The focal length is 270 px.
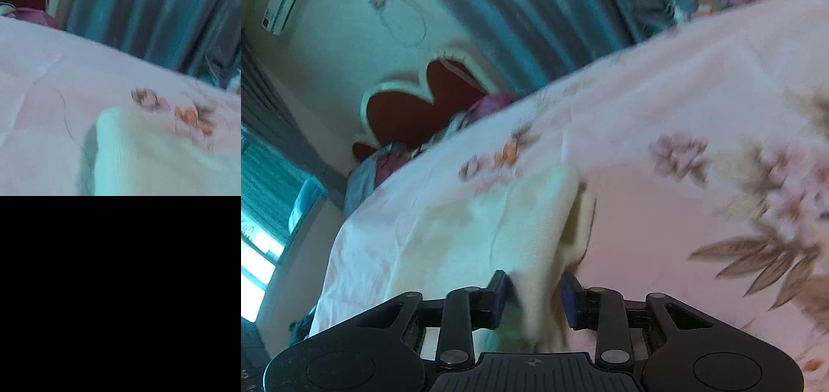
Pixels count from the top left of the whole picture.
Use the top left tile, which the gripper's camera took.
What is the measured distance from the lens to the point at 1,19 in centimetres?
46.1

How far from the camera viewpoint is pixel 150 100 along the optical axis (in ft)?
1.12

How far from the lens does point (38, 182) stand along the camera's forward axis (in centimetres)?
19.8

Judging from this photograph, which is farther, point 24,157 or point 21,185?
point 24,157

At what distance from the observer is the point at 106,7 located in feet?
4.62

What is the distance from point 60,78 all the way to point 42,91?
40 millimetres

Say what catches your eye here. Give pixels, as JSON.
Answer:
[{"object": "cream knitted garment", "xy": [143, 184]}]

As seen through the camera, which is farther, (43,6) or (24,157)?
(43,6)

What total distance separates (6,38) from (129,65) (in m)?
0.20

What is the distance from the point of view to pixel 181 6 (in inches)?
55.11

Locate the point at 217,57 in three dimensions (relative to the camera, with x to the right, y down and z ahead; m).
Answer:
(0.561, -0.257, 1.512)

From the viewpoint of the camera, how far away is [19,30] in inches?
16.94

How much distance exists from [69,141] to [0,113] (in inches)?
2.98

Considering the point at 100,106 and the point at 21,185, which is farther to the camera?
the point at 100,106

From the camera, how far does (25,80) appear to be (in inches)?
11.62

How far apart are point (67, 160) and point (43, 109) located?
0.07 meters

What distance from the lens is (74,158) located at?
23.1 centimetres

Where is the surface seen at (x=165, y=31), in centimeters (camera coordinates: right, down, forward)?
(24.4, -38.5, 147.6)
